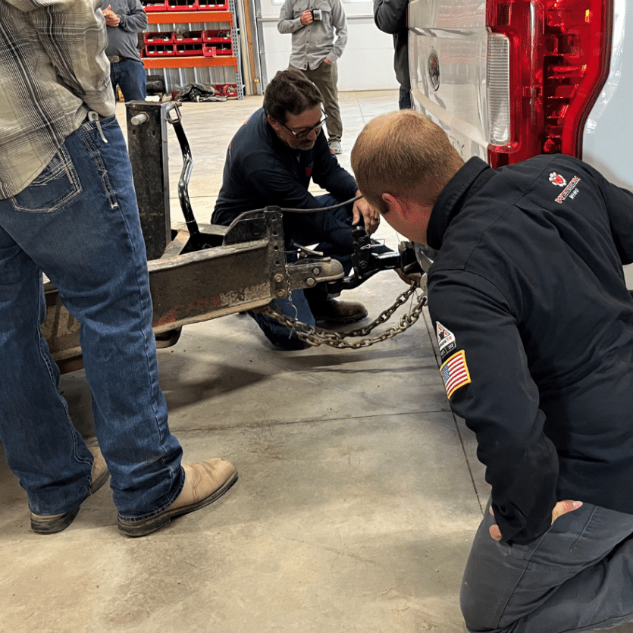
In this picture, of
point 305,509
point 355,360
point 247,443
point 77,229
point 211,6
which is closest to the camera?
point 77,229

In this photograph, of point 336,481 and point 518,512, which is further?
point 336,481

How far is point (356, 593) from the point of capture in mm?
1854

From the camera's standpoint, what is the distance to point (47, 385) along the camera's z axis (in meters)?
2.06

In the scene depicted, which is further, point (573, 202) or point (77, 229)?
point (77, 229)

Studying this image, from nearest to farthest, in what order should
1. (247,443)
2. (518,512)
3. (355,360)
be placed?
(518,512)
(247,443)
(355,360)

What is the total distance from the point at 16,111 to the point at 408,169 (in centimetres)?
95

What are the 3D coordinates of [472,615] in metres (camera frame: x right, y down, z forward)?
(0.35, 0.66, 1.63)

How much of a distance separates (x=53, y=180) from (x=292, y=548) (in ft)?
3.85

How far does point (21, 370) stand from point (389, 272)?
9.06 feet

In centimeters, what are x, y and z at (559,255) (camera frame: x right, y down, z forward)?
(45, -11, 135)

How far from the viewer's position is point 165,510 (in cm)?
216

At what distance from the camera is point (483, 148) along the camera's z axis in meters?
1.86

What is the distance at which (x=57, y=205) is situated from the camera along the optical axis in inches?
69.2

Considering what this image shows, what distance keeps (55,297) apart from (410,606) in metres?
1.45

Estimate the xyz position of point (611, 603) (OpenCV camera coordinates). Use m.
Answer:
(0.63, 0.62, 1.58)

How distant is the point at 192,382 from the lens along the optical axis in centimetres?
312

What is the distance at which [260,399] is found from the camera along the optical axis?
9.58 feet

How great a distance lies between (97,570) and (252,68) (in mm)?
13553

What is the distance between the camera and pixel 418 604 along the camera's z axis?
5.91 feet

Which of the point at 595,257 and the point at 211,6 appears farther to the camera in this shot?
the point at 211,6

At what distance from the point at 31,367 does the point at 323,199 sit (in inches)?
74.2

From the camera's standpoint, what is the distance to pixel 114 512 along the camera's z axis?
2.27 metres
